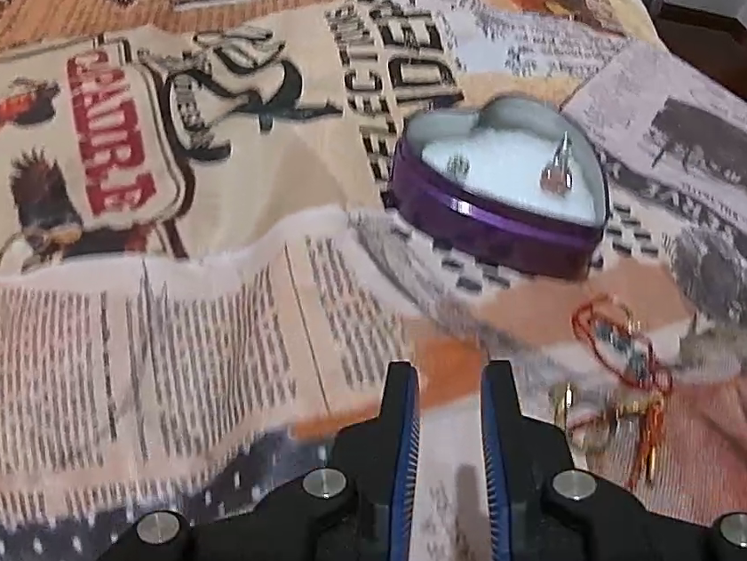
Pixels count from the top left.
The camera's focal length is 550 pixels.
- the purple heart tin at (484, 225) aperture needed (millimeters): 95
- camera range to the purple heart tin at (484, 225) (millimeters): 224
